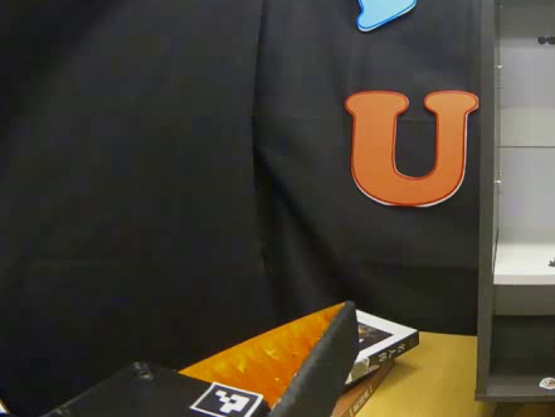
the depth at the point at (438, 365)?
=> 702 millimetres
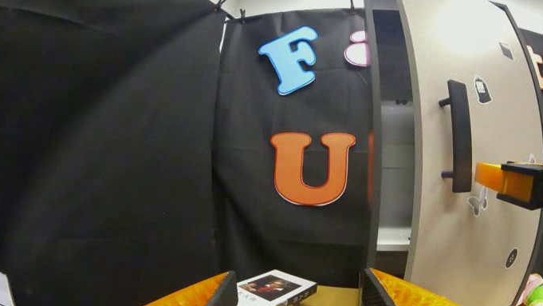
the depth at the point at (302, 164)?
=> 889 millimetres
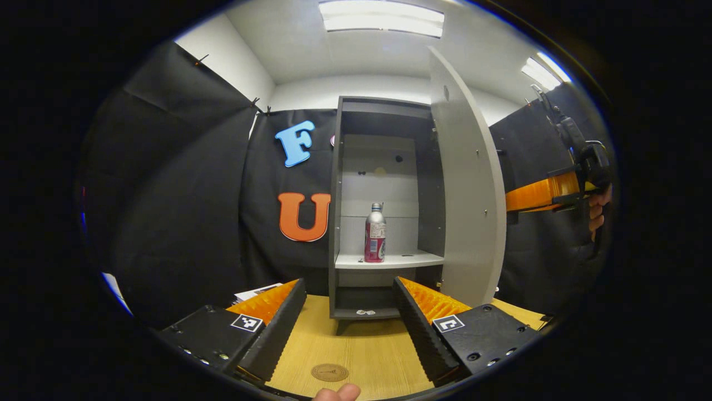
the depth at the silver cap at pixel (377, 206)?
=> 508 millimetres
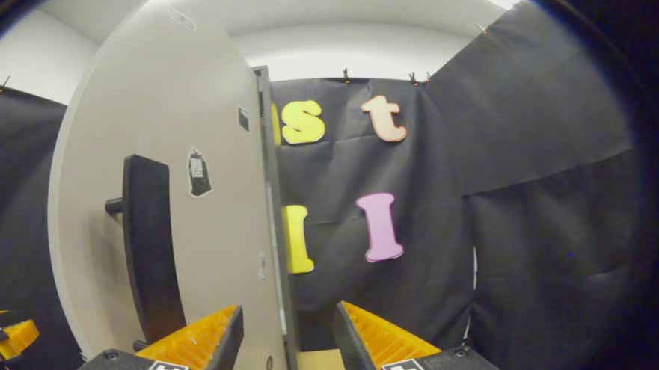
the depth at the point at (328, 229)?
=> 913 millimetres
